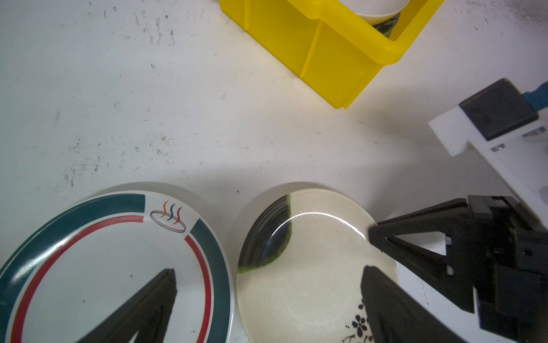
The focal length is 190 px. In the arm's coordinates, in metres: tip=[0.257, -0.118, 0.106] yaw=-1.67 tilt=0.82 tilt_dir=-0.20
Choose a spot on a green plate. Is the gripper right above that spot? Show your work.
Green plate: at (113, 267)
Where the gripper would land: (257, 263)
Error right in the picture ≈ -0.124 m
Error up in the picture ≈ -0.001 m
Picture right, in the arm's axes = (cos(yaw), sin(yaw)) = (cos(-1.67), sin(-1.67)) = (-0.099, -0.995)
Picture up, in the arm's axes = (-sin(yaw), cos(yaw)) = (0.995, -0.099)
Move = error right · picture right + error up · picture up = -0.124 · (-0.099, -0.995) + (-0.001) · (0.995, -0.099) = (0.011, 0.123) m
Goal = tip + move = (0.257, -0.118) + (0.011, 0.123) = (0.268, 0.005) m
Length of the move = √(0.011² + 0.123²) = 0.123 m
Lined up (within 0.02 m)? 0.123 ≥ 0.02, so no
